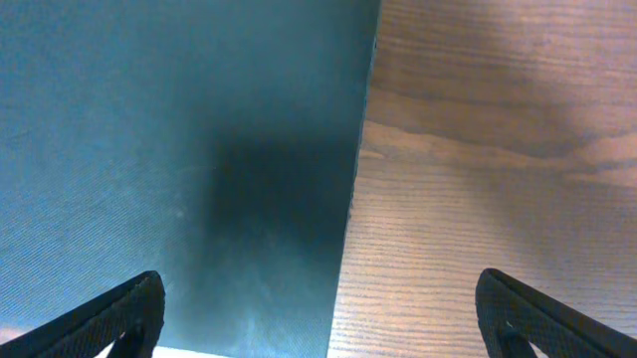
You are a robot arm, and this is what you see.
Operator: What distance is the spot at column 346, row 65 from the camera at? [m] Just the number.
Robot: 0.141
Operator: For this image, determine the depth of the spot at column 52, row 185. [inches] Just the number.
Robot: 5.1
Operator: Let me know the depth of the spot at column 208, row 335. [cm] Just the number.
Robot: 12.9
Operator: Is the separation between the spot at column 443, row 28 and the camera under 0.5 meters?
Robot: yes
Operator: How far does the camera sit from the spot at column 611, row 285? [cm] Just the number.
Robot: 24.0
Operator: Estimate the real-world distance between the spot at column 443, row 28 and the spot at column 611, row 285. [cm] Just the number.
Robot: 23.1
